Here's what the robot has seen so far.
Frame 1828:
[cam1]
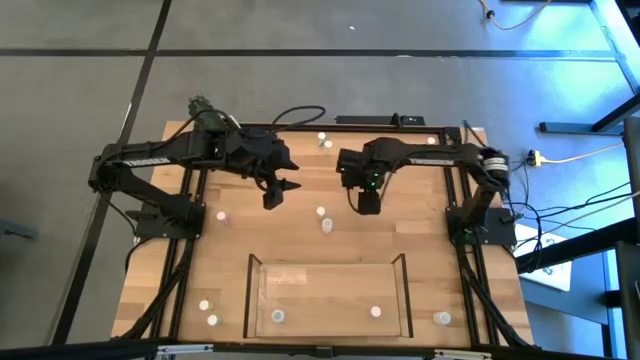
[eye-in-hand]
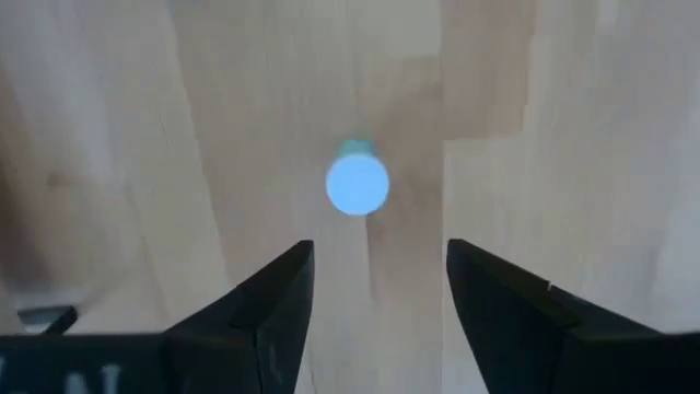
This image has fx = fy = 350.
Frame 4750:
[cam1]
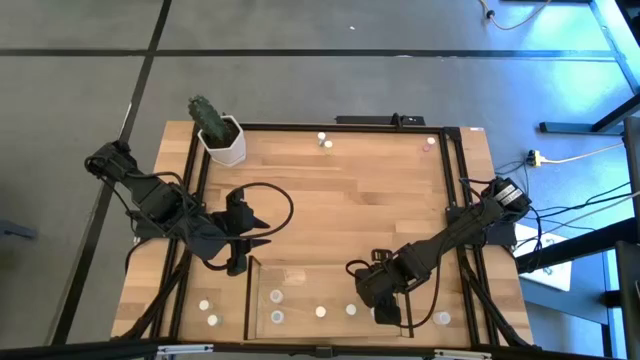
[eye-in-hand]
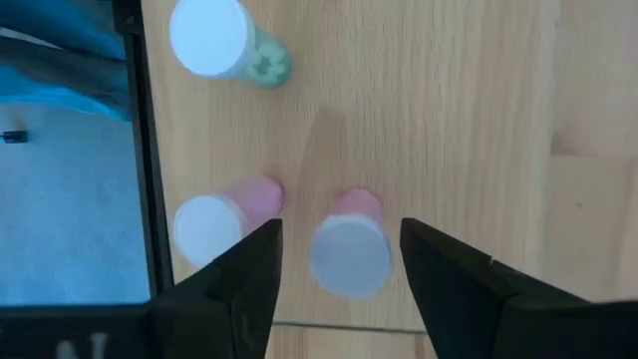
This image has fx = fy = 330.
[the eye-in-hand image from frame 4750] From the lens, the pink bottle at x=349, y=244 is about 10.1 cm away.
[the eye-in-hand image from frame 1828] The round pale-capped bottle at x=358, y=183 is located 4.3 cm from the end effector's fingertips.
